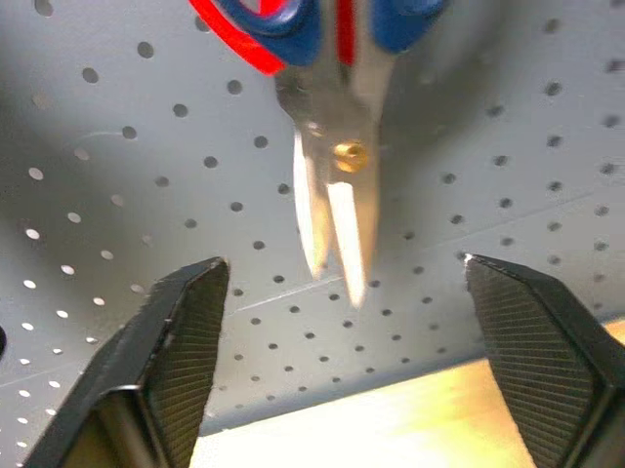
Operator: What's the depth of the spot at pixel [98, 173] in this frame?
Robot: about 0.163 meters
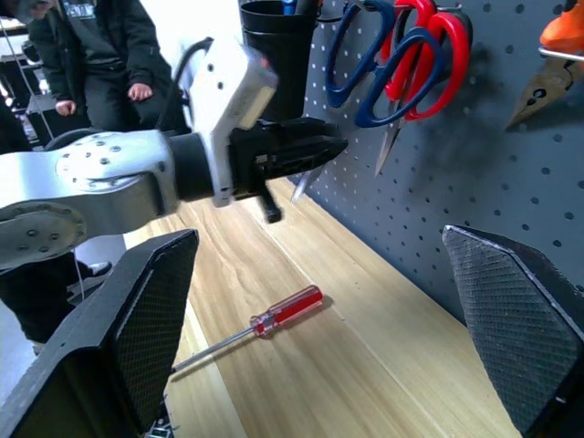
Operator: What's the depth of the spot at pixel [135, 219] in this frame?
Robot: about 0.240 meters
